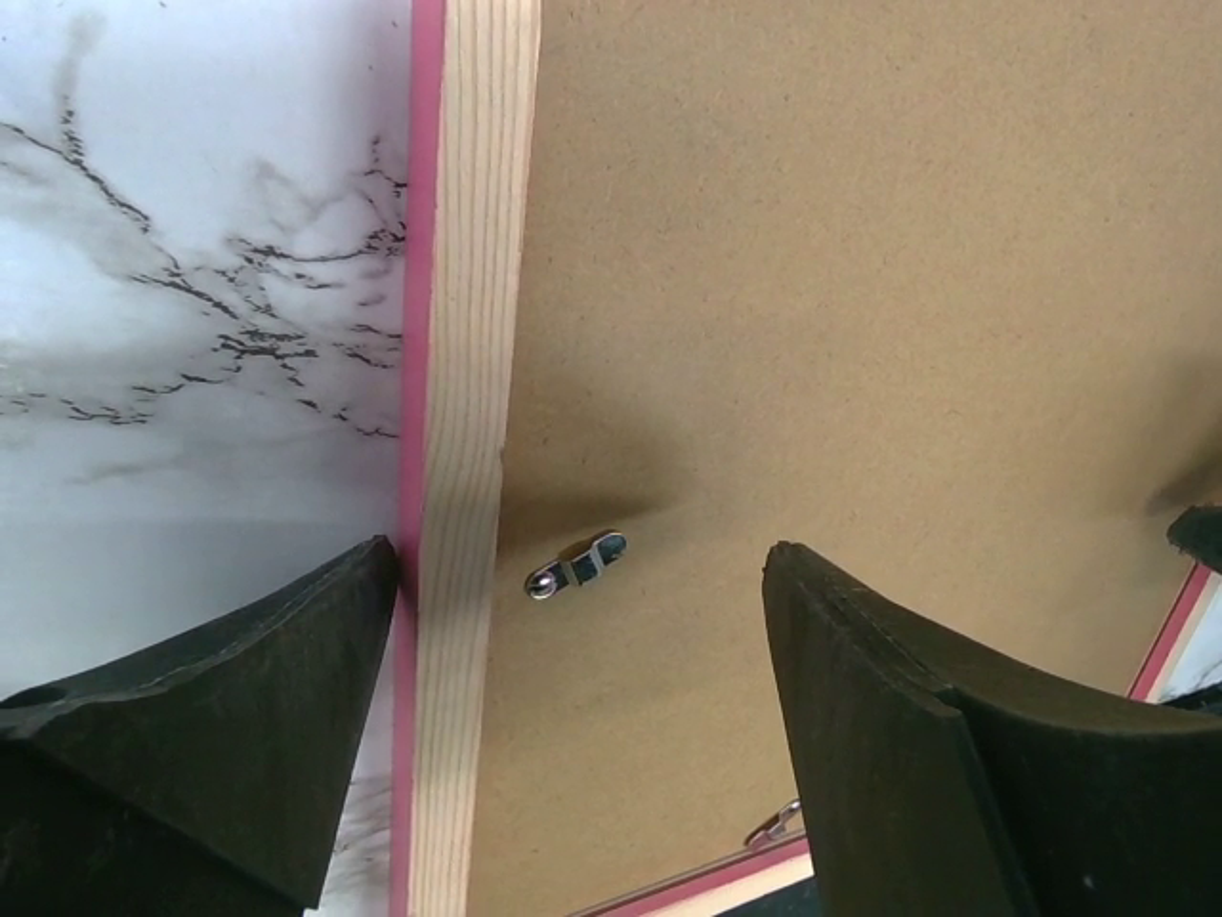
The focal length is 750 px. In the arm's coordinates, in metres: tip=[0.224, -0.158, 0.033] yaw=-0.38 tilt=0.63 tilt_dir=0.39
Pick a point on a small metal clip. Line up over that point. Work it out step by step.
Small metal clip: at (587, 558)
Going straight down, the gripper lands at: (551, 525)
Offset right in the image ≈ 0.008 m
Offset up in the image ≈ -0.011 m
Image right, in the arm's axes = (cos(yaw), sin(yaw)) = (cos(-0.38), sin(-0.38)) = (0.929, -0.371)
Image up, in the arm's axes = (-sin(yaw), cos(yaw)) = (0.371, 0.929)
Move = offset right * image right + offset up * image up = 0.008 * (0.929, -0.371) + (-0.011) * (0.371, 0.929) = (0.003, -0.013) m
Goal = tip + move = (0.224, -0.158) + (0.003, -0.013) = (0.227, -0.171) m
Distance to move = sqrt(0.003^2 + (-0.013)^2) = 0.013 m
Lined up to begin with (within 0.02 m)? 0.013 < 0.02, so yes
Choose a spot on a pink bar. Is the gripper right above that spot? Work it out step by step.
Pink bar: at (417, 335)
Going straight down, the gripper lands at: (551, 525)
Offset right in the image ≈ -0.025 m
Offset up in the image ≈ 0.046 m
Image right, in the arm's axes = (cos(yaw), sin(yaw)) = (cos(-0.38), sin(-0.38)) = (0.929, -0.371)
Image up, in the arm's axes = (-sin(yaw), cos(yaw)) = (0.371, 0.929)
Move = offset right * image right + offset up * image up = -0.025 * (0.929, -0.371) + 0.046 * (0.371, 0.929) = (-0.006, 0.052) m
Goal = tip + move = (0.224, -0.158) + (-0.006, 0.052) = (0.218, -0.106) m
Distance to move = sqrt((-0.006)^2 + 0.052^2) = 0.052 m
Lined up (within 0.02 m)? 0.052 >= 0.02, so no
